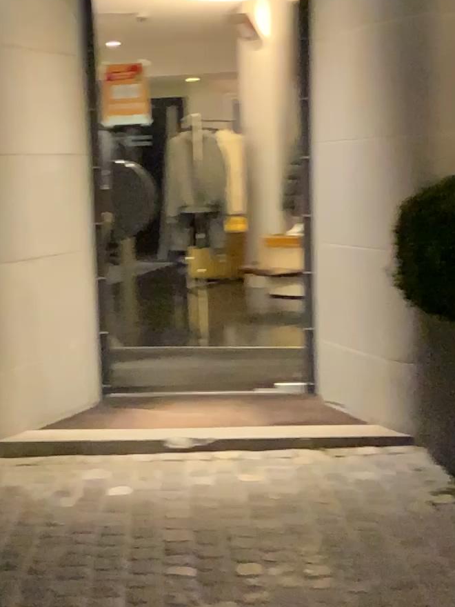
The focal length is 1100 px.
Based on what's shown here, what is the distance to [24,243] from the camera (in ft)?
16.0

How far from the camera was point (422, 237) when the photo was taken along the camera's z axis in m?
3.82

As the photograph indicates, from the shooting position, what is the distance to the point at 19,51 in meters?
4.89

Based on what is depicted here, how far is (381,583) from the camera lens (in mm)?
3170

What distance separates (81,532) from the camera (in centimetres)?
369

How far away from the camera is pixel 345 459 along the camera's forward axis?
439 centimetres

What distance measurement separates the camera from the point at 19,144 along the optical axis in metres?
4.87

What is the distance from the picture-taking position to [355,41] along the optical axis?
460 centimetres

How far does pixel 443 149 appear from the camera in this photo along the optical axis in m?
4.43
